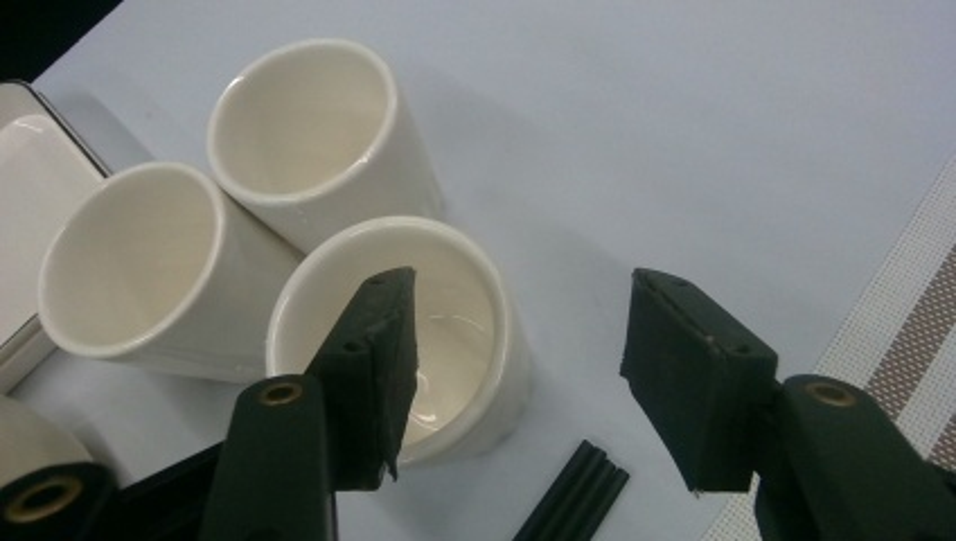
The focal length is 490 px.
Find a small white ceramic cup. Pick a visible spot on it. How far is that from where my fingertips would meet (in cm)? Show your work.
Where the fingertips would meet: at (516, 299), depth ≈ 11.2 cm
Small white ceramic cup: at (167, 269), depth ≈ 17.9 cm
Ahead = object depth - fingertip depth = 17.9 - 11.2 = 6.7 cm
Right of the fingertips ≈ -12.2 cm
Down from the fingertips ≈ -0.7 cm
Distance = √(ahead² + right² + down²) = √(6.7² + (-12.2)² + (-0.7)²) = 13.9 cm
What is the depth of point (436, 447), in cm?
11.0
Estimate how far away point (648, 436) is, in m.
0.164
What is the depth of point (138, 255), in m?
0.170
